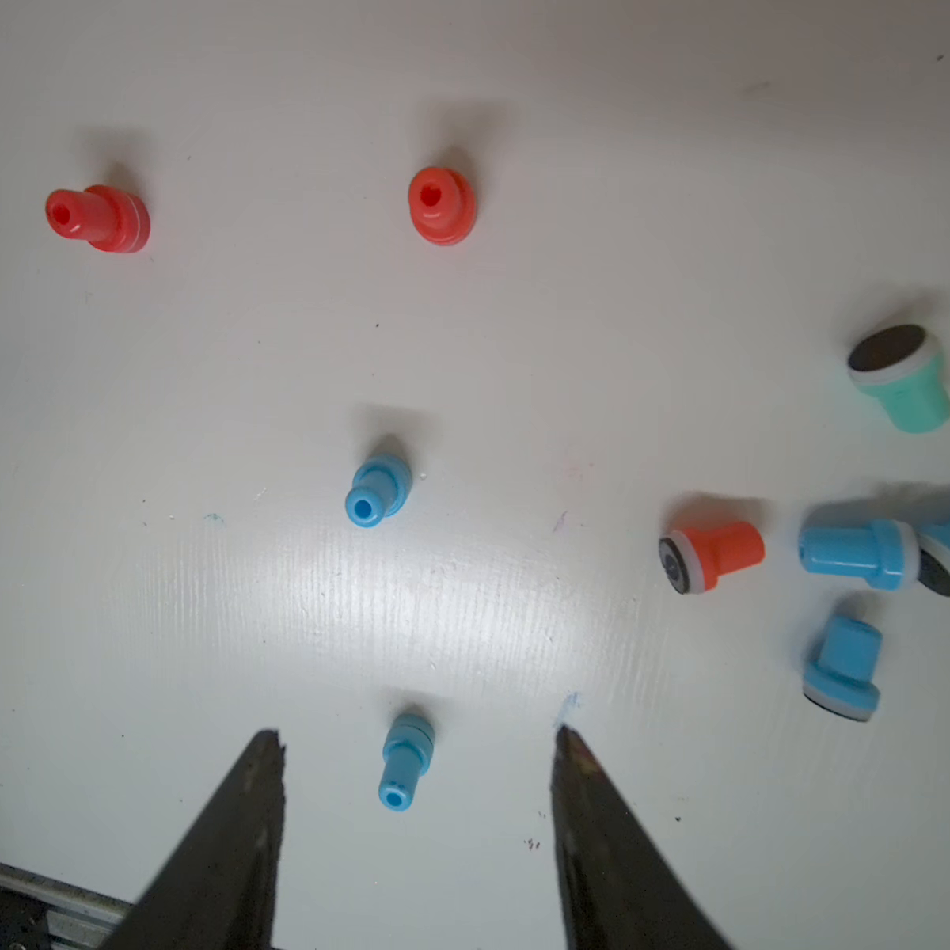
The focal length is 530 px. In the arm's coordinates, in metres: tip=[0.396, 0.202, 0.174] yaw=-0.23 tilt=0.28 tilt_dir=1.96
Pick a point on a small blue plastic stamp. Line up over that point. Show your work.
Small blue plastic stamp: pixel (381, 483)
Going straight down, the gripper lands at: (476, 499)
Offset right in the picture ≈ -0.041 m
Offset up in the picture ≈ 0.011 m
Picture right, in the arm's axes = (cos(yaw), sin(yaw)) = (cos(-0.23), sin(-0.23)) = (0.974, -0.228)
Picture up, in the arm's axes = (-sin(yaw), cos(yaw)) = (0.228, 0.974)
Move = offset right × picture right + offset up × picture up = -0.041 × (0.974, -0.228) + 0.011 × (0.228, 0.974) = (-0.037, 0.020) m
Goal = tip + move = (0.396, 0.202) + (-0.037, 0.020) = (0.359, 0.222) m
Length of the move = √((-0.037)² + 0.020²) = 0.042 m
Lined up already (within 0.02 m)? 0.042 ≥ 0.02, so no
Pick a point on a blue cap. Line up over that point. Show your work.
Blue cap: pixel (840, 687)
Going straight down, the gripper lands at: (476, 499)
Offset right in the picture ≈ 0.154 m
Offset up in the picture ≈ -0.061 m
Picture right, in the arm's axes = (cos(yaw), sin(yaw)) = (cos(-0.23), sin(-0.23)) = (0.974, -0.228)
Picture up, in the arm's axes = (-sin(yaw), cos(yaw)) = (0.228, 0.974)
Move = offset right × picture right + offset up × picture up = 0.154 × (0.974, -0.228) + (-0.061) × (0.228, 0.974) = (0.136, -0.095) m
Goal = tip + move = (0.396, 0.202) + (0.136, -0.095) = (0.532, 0.107) m
Length of the move = √(0.136² + (-0.095)²) = 0.166 m
Lined up already (within 0.02 m)? 0.166 ≥ 0.02, so no
